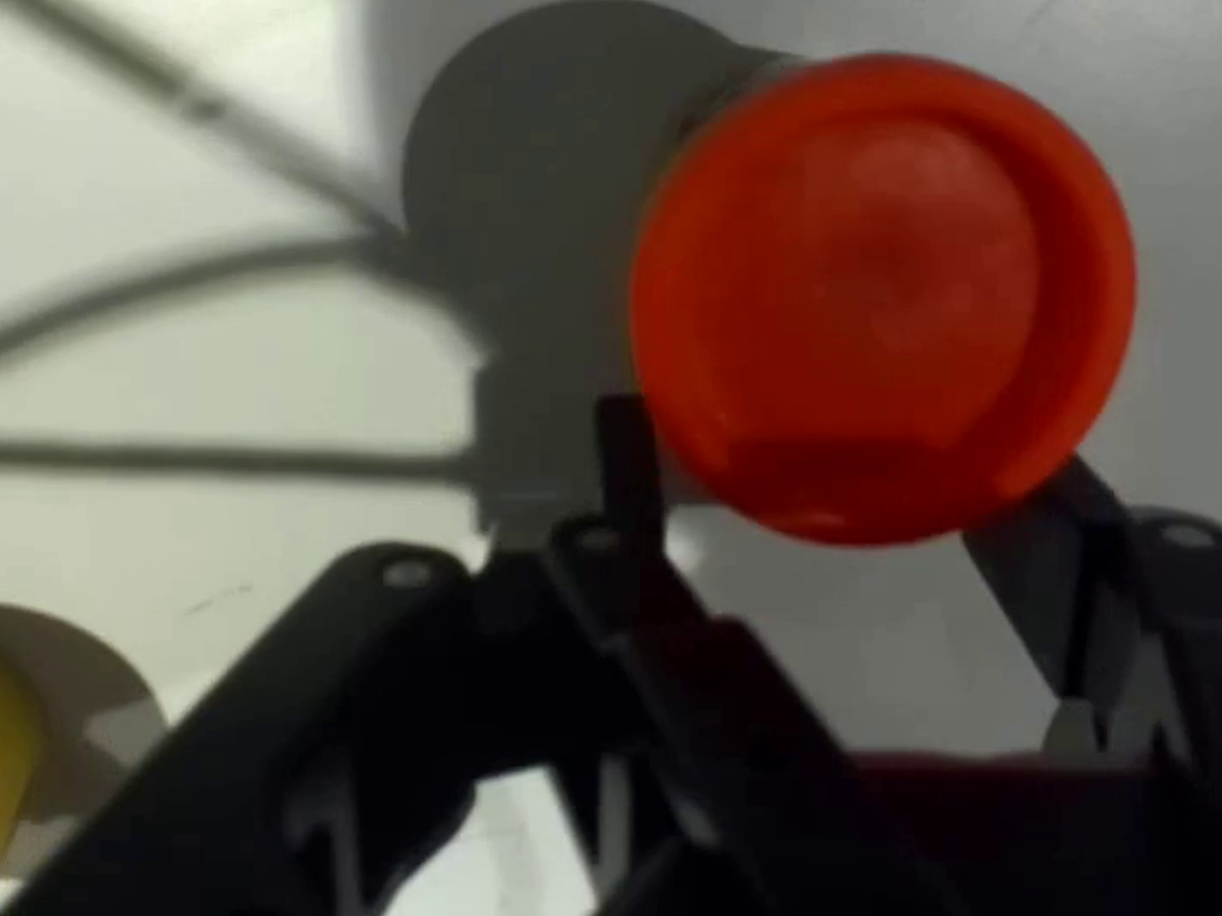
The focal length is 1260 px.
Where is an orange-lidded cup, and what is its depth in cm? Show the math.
Position in the image: (885, 243)
Opposite edges: (629, 299), (1133, 299)
Size in pixels = 1133 - 629 = 504 px
True size ~ 5.5 cm
Distance = focal length * true size / size in pixels = 1260 * 5.5 / 504 = 13.8 cm
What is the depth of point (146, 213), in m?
0.174
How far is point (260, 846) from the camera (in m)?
0.085
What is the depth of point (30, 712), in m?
0.195
